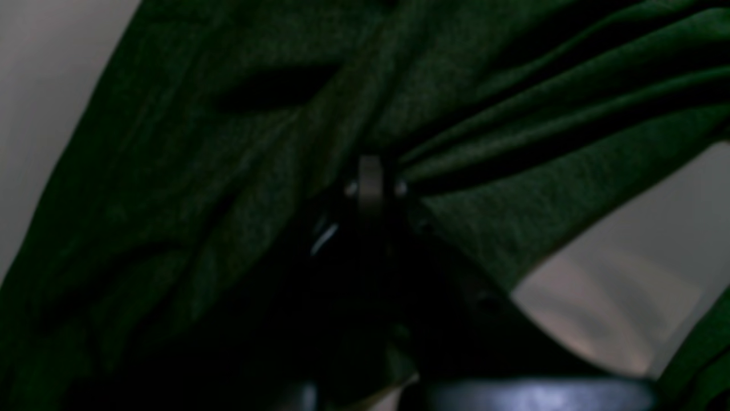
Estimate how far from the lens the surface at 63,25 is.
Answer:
12.5 centimetres.
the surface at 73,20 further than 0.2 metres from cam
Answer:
No.
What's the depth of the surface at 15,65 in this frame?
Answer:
12.2 centimetres.
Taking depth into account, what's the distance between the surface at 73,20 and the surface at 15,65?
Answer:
2.9 centimetres.
